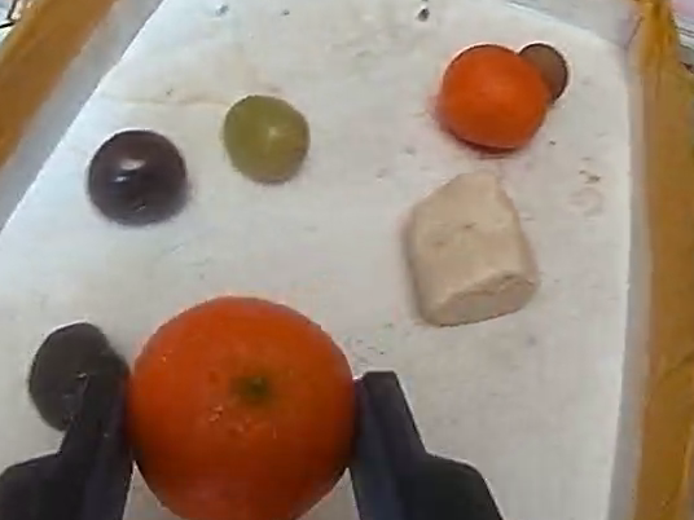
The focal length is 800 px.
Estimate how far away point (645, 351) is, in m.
0.20
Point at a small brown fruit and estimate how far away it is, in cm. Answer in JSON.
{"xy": [547, 69], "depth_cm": 25.5}
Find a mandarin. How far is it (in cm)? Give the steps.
Location: (242, 431)
Endpoints: (128, 414), (355, 414)
Size in pixels = 355 − 128 = 227 px
True size ≈ 3.2 cm
Distance from the camera = focal length × true size / size in pixels = 800 × 3.2 / 227 = 11.3 cm
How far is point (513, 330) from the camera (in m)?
0.21
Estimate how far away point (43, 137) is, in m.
0.23
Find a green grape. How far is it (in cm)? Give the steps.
Location: (264, 139)
Endpoints: (222, 139), (310, 139)
Size in pixels = 310 − 222 = 88 px
True size ≈ 2.5 cm
Distance from the camera = focal length × true size / size in pixels = 800 × 2.5 / 88 = 22.7 cm
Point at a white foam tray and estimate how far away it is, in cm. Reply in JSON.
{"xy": [657, 101], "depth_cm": 24.8}
